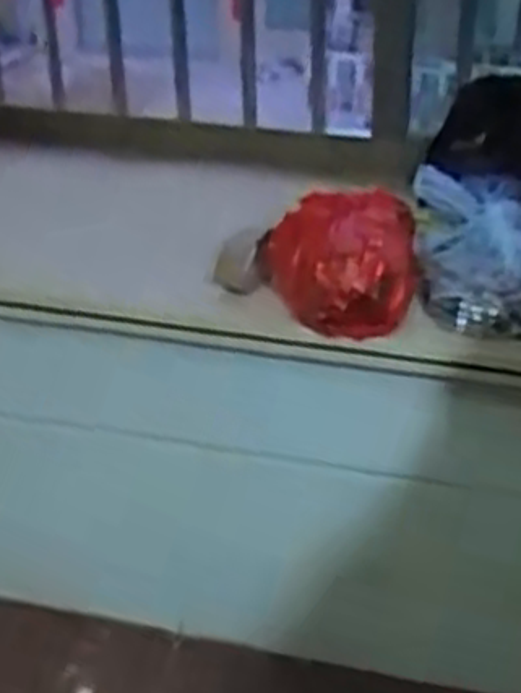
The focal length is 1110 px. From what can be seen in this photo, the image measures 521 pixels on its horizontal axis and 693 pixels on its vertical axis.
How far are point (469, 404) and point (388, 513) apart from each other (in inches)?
7.75

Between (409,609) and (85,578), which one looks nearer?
(409,609)

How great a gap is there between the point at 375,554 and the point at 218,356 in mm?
314

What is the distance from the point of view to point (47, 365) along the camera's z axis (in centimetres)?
138.2

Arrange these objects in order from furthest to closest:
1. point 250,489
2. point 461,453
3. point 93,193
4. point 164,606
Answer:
1. point 93,193
2. point 164,606
3. point 250,489
4. point 461,453

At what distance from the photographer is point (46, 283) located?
166.6 centimetres

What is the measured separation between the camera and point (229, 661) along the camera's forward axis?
1.417m

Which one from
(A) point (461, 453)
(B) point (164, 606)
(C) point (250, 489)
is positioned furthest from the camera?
(B) point (164, 606)

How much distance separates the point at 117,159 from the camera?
1740mm

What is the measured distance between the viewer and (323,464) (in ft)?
4.256

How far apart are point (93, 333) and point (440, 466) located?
1.432ft

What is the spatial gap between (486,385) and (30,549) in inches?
27.30

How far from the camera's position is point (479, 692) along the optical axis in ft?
4.450

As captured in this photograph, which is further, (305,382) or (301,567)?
(301,567)

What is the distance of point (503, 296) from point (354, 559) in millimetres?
405

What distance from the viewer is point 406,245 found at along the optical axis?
1.211m

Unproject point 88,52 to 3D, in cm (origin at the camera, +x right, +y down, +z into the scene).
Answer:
(-28.0, -48.0, 186.7)

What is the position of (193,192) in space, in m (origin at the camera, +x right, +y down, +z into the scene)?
(-0.096, -0.224, 1.645)

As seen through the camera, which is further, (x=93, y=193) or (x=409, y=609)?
(x=93, y=193)

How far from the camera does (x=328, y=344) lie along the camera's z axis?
119.1cm

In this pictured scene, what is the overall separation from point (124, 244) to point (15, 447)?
0.362m

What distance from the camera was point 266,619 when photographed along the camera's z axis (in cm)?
145.2

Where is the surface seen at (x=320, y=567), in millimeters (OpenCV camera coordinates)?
(76, 279, 1388)
